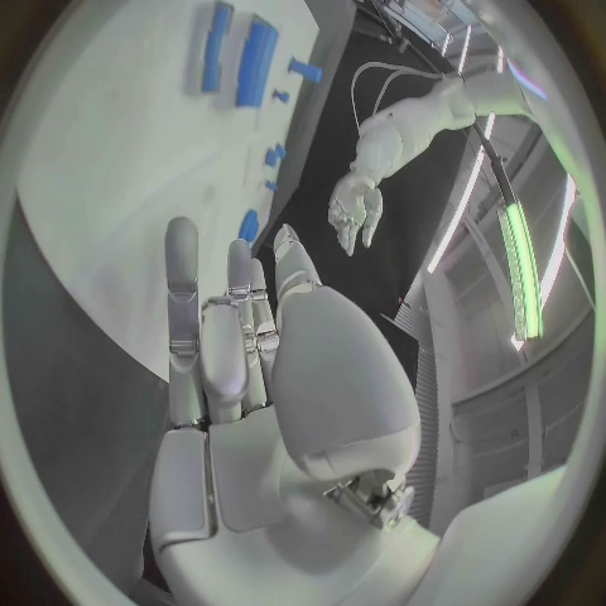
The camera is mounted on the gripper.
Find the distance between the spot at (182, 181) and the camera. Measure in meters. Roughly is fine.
Close to 0.11m.
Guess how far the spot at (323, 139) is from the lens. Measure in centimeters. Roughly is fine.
Around 60cm.
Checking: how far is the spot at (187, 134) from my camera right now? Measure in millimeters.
Looks like 88mm.
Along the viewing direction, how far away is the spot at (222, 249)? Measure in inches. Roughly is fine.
Its depth is about 10in.
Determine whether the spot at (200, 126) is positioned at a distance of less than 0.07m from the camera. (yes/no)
No
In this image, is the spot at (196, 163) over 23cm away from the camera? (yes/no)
No
